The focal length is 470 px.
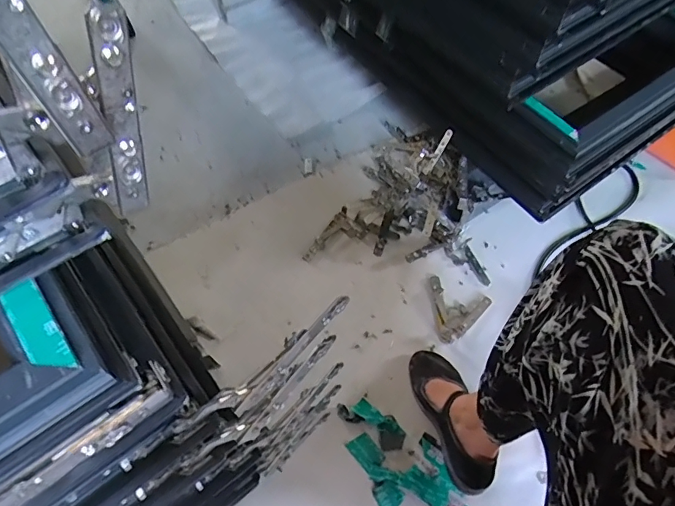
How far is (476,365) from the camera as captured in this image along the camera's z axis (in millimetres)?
882

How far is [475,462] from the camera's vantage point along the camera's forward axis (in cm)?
69.7

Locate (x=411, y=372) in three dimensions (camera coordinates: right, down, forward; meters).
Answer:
(0.138, 0.221, 0.856)

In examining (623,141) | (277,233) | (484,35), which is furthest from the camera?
(277,233)

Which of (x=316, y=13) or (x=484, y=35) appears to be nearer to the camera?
(x=484, y=35)

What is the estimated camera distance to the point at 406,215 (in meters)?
1.07

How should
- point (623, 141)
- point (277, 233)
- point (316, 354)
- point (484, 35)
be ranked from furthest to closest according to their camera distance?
point (277, 233) → point (623, 141) → point (484, 35) → point (316, 354)

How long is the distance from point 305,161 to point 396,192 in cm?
26.5

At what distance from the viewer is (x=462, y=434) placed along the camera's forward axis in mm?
714

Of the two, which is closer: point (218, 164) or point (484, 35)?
point (484, 35)

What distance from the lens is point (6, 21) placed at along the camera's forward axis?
0.22m

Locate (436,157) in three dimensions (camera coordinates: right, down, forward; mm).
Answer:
(230, -221, 1057)

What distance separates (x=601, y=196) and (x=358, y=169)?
0.58 m

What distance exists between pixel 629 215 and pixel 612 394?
2.908 ft

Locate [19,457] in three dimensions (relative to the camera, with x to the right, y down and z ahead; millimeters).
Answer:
(-189, 122, 298)

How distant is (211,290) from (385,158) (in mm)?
519

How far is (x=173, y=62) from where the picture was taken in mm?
1415

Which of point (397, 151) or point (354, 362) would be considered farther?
point (397, 151)

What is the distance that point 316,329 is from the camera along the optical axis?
40.4 cm

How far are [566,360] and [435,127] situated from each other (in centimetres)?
80.4

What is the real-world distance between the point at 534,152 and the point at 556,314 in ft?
1.54

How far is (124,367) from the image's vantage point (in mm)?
327

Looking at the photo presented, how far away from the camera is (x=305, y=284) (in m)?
1.00
